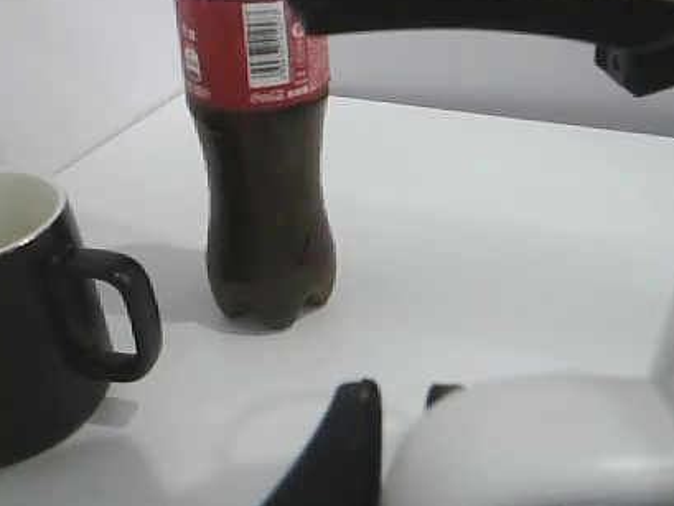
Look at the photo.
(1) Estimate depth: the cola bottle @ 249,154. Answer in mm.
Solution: About 348 mm
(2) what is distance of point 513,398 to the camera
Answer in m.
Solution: About 0.080 m
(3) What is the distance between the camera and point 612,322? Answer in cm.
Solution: About 38.7 cm
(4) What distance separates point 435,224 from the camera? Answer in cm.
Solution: About 47.1 cm
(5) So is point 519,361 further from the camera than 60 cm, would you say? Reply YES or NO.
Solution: NO
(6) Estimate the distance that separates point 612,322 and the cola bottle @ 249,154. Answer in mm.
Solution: About 190 mm
